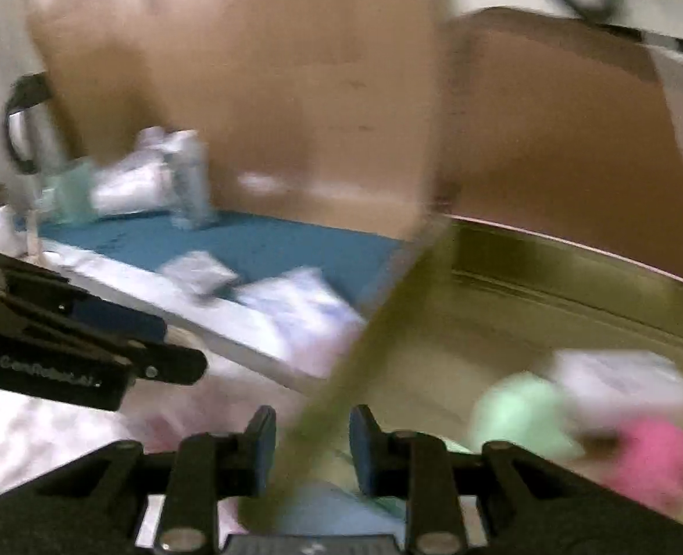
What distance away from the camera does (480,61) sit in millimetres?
370

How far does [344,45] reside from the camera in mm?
433

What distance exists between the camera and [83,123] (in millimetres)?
658

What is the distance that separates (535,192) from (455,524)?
0.42m

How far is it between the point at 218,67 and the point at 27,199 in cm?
53.6

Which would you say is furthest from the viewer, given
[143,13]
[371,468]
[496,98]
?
[143,13]

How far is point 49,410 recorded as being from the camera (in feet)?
1.05

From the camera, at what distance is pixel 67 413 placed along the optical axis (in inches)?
12.45

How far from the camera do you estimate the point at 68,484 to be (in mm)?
62

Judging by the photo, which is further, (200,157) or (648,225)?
(200,157)

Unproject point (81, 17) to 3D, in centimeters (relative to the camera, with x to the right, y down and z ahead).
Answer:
(-42.2, -45.5, 53.5)

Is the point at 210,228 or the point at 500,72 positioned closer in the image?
the point at 500,72

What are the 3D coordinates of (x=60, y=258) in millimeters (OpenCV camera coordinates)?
(-405, -38, 534)

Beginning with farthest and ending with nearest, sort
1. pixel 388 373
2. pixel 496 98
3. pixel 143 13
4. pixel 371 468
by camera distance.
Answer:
pixel 143 13 → pixel 496 98 → pixel 388 373 → pixel 371 468

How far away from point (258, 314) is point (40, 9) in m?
0.75

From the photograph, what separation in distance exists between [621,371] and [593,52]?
27.7cm

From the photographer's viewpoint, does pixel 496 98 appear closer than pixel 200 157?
Yes

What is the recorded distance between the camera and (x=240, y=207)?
60.6cm

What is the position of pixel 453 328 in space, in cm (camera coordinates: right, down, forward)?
(9.5, 4.2, 35.6)

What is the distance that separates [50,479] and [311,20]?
1.626 feet

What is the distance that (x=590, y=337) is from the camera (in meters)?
0.33

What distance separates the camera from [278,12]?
1.441ft

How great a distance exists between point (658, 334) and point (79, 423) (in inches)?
20.63
